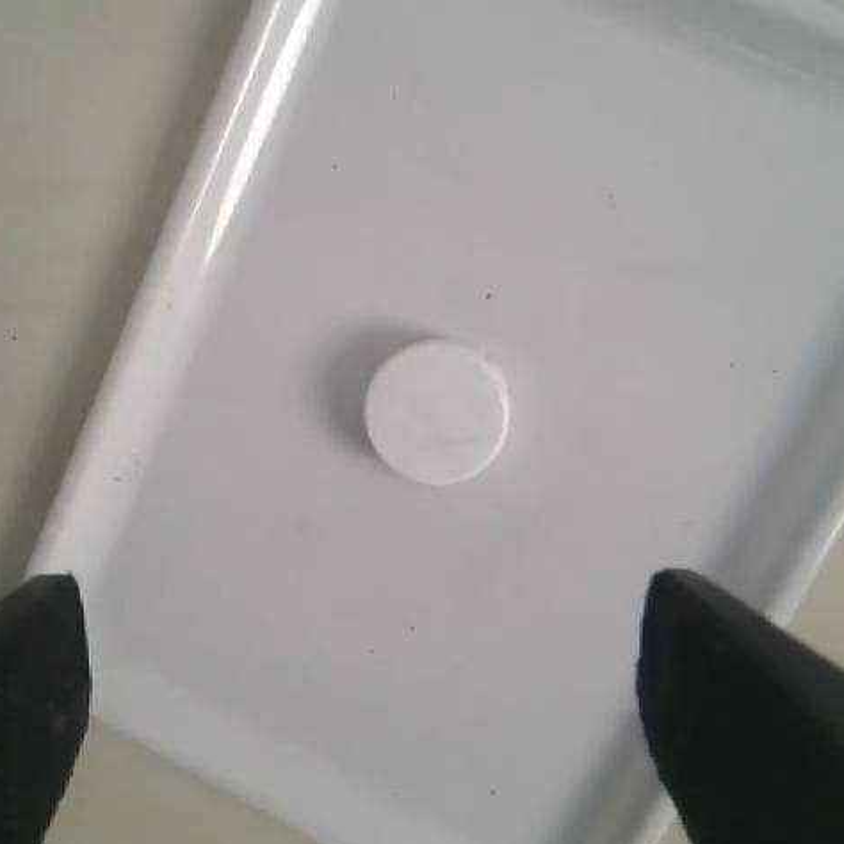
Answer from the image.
To line the hand up with the white tray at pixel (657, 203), how far left or right, and how far up or down? Report lengths in centimetres.
=> right by 8.1, up by 3.9
By how much should the gripper move forward to bring its tips level with the white tray? Report lengths in centimetres.
=> 13.7
